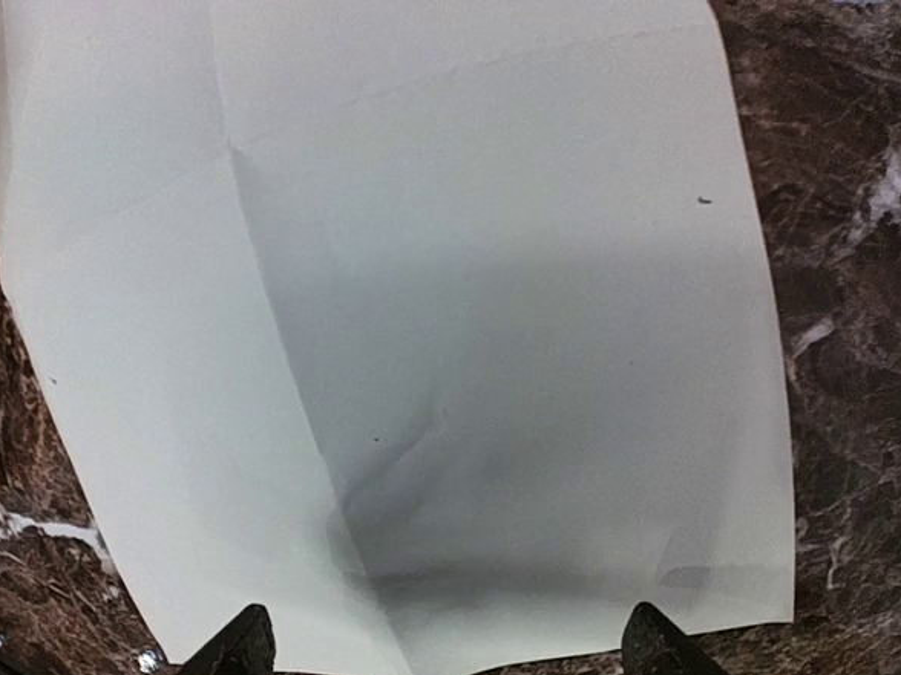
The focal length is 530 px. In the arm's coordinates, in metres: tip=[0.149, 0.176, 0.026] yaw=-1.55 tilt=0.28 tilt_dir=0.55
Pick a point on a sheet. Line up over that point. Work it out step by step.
Sheet: pixel (388, 290)
Where the gripper would land: (462, 581)
Offset right in the picture ≈ -0.014 m
Offset up in the picture ≈ 0.064 m
Picture right, in the arm's axes = (cos(yaw), sin(yaw)) = (cos(-1.55), sin(-1.55)) = (0.021, -1.000)
Picture up, in the arm's axes = (-sin(yaw), cos(yaw)) = (1.000, 0.021)
Move = offset right × picture right + offset up × picture up = -0.014 × (0.021, -1.000) + 0.064 × (1.000, 0.021) = (0.064, 0.015) m
Goal = tip + move = (0.149, 0.176) + (0.064, 0.015) = (0.213, 0.191) m
Length of the move = √(0.064² + 0.015²) = 0.066 m
Lined up before the move (within 0.02 m)? 0.066 ≥ 0.02, so no
